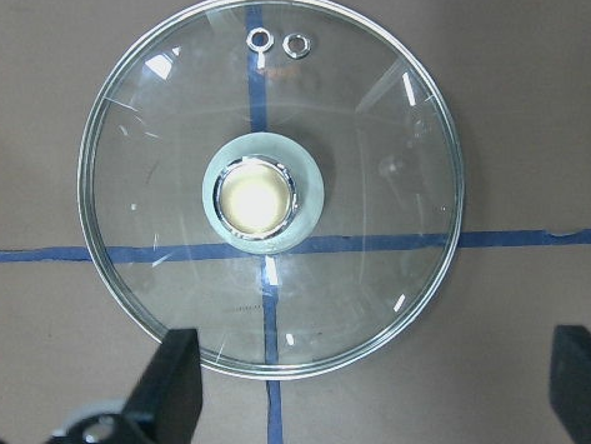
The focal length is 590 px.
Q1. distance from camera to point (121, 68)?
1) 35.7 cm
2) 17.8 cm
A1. 1) 35.7 cm

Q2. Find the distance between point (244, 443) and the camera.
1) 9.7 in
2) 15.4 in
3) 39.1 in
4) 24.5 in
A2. 2) 15.4 in

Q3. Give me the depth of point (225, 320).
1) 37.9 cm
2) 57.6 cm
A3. 1) 37.9 cm

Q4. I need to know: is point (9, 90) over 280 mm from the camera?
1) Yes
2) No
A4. 1) Yes

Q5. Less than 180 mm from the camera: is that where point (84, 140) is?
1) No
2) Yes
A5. 1) No

